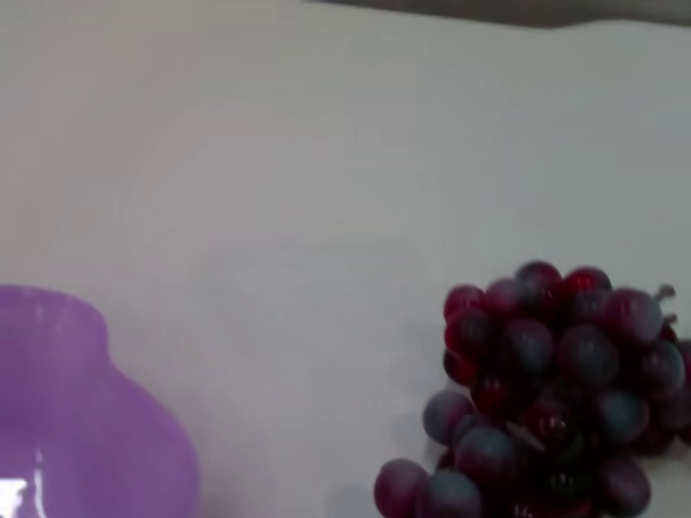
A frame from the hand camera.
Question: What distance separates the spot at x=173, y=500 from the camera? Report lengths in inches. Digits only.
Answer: 8.5

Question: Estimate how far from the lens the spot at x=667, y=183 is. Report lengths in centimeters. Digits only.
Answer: 32.7

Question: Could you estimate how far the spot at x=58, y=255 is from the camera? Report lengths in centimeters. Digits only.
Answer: 31.8

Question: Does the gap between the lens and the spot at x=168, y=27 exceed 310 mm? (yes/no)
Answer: Yes

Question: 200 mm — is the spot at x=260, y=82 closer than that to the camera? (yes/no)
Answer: No

